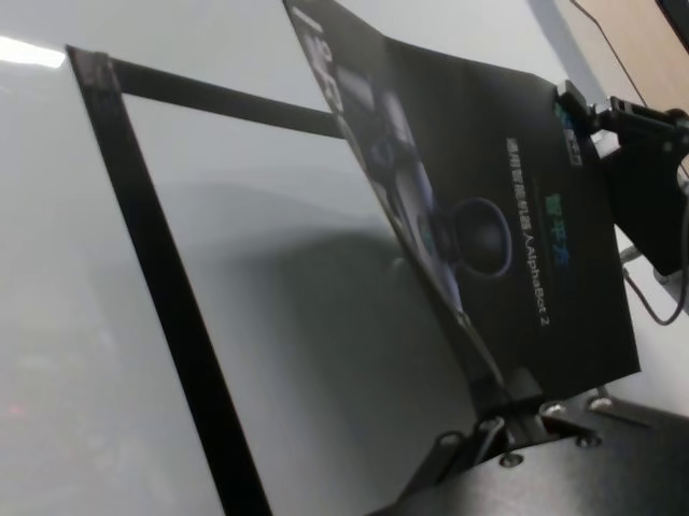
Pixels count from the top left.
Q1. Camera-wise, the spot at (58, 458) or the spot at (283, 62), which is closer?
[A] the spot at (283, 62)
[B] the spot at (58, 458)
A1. [B]

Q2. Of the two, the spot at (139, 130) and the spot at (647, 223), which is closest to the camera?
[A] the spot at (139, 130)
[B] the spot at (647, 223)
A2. [A]

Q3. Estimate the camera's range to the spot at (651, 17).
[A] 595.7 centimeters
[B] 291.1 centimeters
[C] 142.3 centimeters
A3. [C]

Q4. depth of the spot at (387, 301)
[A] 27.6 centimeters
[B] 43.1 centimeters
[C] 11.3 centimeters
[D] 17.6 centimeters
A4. [A]

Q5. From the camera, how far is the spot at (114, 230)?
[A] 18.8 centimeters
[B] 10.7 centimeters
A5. [A]

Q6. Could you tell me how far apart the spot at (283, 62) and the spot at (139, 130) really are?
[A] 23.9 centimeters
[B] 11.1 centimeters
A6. [B]

